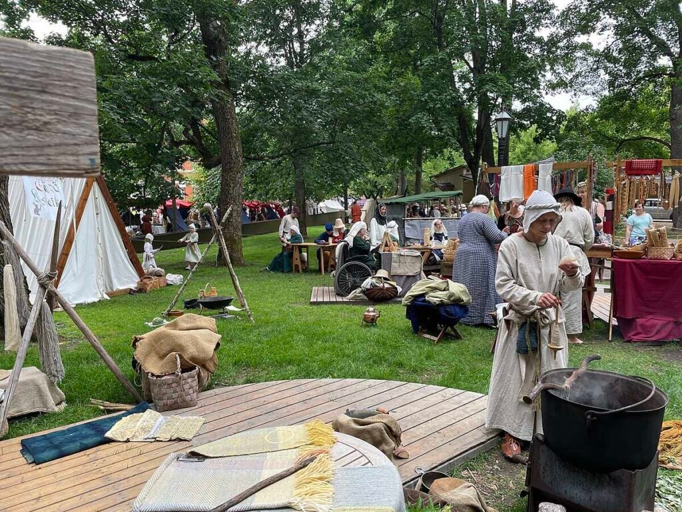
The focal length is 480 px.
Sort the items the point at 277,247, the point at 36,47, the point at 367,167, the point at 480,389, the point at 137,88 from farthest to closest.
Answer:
1. the point at 277,247
2. the point at 367,167
3. the point at 137,88
4. the point at 480,389
5. the point at 36,47

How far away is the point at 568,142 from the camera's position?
58.2ft

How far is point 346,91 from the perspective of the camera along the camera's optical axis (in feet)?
46.1

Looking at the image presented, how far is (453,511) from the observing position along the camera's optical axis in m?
2.54

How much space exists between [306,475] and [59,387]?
3.60 meters

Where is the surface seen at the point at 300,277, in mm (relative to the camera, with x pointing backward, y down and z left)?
(-12227, 548, 1019)

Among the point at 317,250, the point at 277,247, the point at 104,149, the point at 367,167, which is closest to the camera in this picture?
the point at 104,149

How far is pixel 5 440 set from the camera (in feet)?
11.8

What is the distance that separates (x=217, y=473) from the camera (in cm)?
234

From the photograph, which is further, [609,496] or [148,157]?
[148,157]

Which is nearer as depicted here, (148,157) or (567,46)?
(148,157)

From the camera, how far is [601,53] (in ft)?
63.5

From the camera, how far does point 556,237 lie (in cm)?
344

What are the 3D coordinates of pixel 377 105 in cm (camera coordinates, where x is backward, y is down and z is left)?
(-1480, -460, -113)

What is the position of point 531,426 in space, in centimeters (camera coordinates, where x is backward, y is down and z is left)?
(-340, 120, -134)

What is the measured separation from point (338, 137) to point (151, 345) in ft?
40.3

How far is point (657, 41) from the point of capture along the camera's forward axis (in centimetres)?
1797

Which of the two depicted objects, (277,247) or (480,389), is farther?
(277,247)

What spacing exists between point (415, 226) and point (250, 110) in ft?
21.2

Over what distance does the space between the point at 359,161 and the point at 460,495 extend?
14.0 m

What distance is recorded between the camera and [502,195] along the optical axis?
10.2 meters

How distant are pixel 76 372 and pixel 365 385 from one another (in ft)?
10.2

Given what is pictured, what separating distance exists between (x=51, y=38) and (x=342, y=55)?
9035 mm
